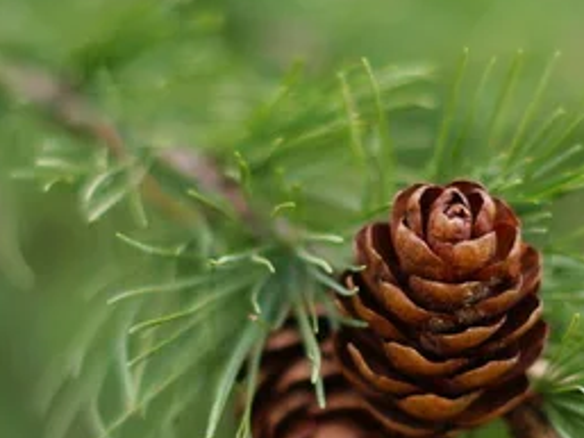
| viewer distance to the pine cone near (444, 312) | 21.7 cm |
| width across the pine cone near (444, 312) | 2.2 cm |
